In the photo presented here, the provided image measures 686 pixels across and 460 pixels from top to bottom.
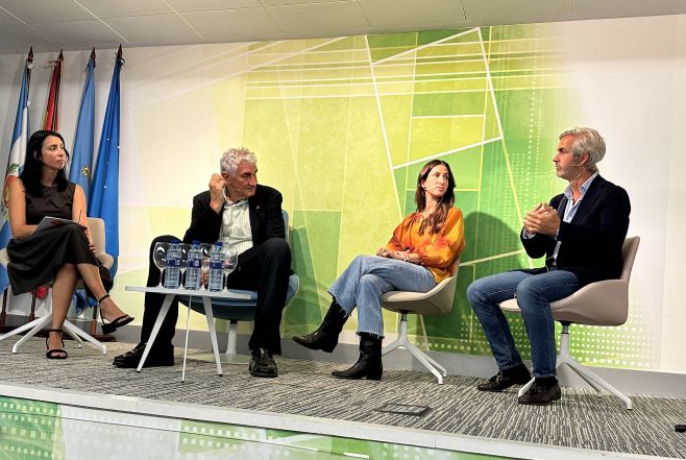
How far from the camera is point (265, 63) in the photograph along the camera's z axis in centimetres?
508

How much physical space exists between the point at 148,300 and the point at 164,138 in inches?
85.6

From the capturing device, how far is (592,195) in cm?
315

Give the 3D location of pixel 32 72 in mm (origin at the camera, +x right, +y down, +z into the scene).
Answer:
(-2603, -1317, 5634)

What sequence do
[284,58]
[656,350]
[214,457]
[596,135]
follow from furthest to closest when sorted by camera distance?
[284,58] → [656,350] → [596,135] → [214,457]

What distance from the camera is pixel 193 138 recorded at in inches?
202

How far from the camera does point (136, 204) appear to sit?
5190 millimetres

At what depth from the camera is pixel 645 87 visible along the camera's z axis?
4303 millimetres

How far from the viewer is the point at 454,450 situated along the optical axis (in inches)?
71.4

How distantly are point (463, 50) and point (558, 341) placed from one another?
2.05m

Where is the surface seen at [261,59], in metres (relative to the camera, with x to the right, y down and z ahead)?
(-0.62, -1.27, 5.10)

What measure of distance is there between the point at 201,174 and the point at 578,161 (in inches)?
112

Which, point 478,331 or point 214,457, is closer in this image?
point 214,457

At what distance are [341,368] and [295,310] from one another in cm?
81

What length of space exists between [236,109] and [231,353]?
6.43ft

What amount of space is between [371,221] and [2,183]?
10.5 feet

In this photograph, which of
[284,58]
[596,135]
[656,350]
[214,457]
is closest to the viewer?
[214,457]

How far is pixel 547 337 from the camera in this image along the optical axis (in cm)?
295

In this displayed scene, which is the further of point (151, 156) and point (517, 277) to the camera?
point (151, 156)

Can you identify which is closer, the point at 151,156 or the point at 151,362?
the point at 151,362

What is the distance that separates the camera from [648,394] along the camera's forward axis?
13.0 feet

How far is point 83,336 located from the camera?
386 centimetres

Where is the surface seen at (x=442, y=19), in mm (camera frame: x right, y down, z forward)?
(661, -1398, 4551)
